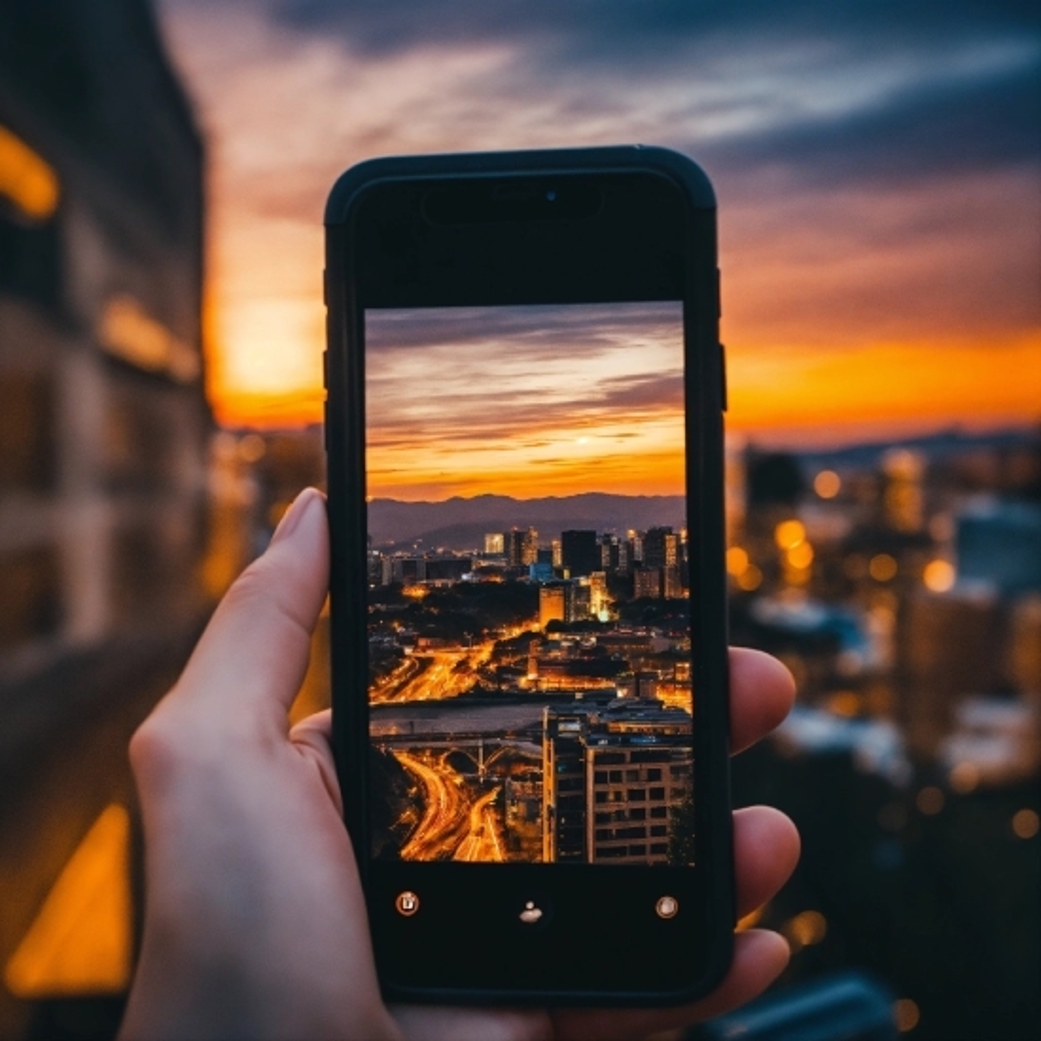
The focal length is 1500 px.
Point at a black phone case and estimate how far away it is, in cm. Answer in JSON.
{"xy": [695, 502], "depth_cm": 26.2}
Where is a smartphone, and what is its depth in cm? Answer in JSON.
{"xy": [530, 570], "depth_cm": 26.1}
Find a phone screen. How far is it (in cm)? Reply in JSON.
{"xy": [529, 583], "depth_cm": 26.1}
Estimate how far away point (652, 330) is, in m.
0.263
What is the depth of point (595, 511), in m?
0.258
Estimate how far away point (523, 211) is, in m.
0.269
